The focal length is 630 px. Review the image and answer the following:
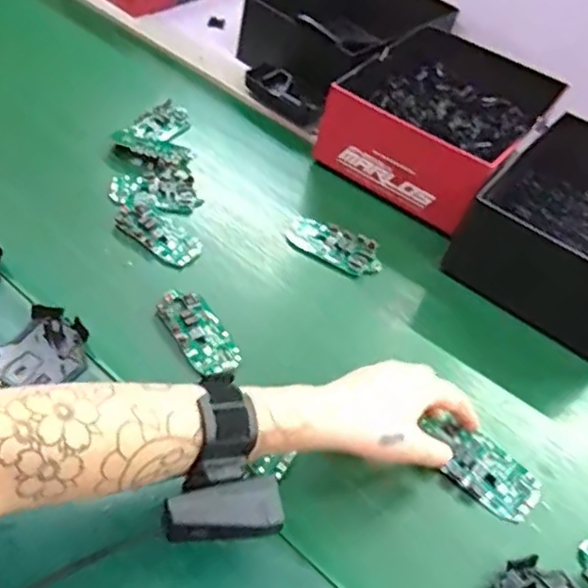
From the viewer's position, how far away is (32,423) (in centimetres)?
30.5

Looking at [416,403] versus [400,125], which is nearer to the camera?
[416,403]

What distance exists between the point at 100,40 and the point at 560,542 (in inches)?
38.77

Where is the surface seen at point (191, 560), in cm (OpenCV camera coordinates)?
(-7.0, 18.3, 41.3)

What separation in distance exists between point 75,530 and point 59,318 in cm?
18.3

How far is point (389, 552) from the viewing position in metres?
0.474

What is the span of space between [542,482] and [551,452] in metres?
0.036

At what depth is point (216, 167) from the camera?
2.364 feet

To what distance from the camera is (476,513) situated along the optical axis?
1.630ft

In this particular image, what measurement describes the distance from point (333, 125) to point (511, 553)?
0.457m

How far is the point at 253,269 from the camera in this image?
0.621 metres

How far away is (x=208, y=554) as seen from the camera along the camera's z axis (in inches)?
16.43

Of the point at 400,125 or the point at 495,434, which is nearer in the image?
the point at 495,434

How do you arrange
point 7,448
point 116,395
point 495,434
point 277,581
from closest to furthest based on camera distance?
point 7,448, point 116,395, point 277,581, point 495,434

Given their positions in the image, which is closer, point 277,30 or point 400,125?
point 400,125

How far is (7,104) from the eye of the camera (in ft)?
3.419

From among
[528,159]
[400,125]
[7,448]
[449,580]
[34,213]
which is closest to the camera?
[7,448]

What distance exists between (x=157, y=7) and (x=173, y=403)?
0.759m

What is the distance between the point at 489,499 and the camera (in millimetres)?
504

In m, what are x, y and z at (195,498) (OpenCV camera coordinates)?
(-0.058, 0.120, 0.355)

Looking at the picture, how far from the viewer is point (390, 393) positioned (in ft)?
1.481

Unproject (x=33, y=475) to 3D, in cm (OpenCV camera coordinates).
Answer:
(-13.6, 9.5, 30.5)

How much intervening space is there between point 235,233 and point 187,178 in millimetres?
91
